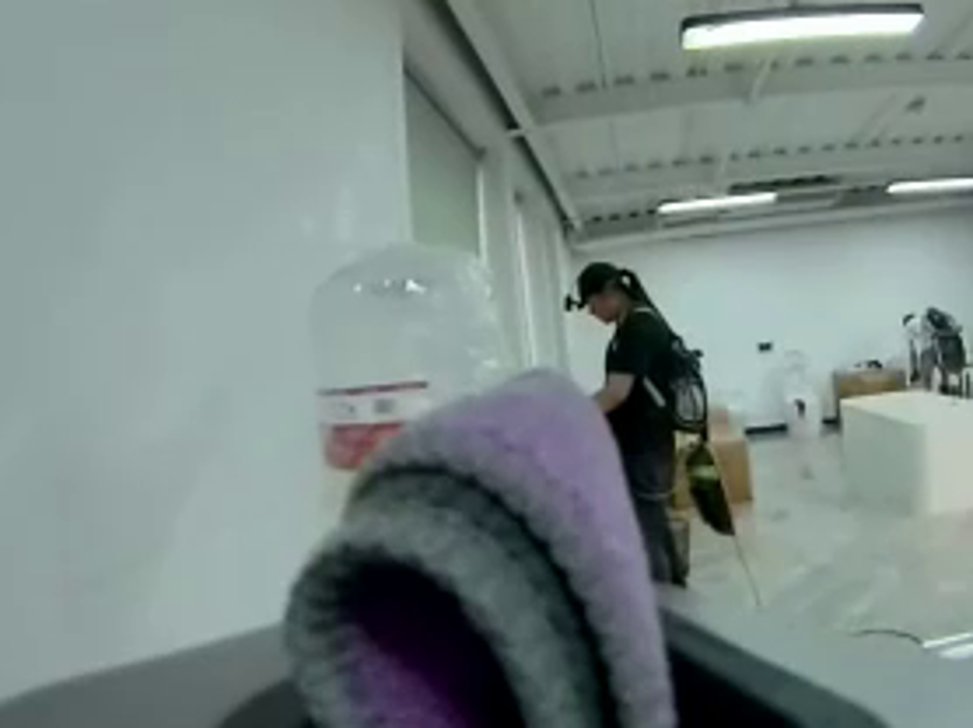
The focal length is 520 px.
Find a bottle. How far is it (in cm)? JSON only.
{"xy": [393, 358], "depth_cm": 59.7}
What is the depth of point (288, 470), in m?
0.934
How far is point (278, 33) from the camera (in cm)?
103.6
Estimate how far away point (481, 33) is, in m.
2.252
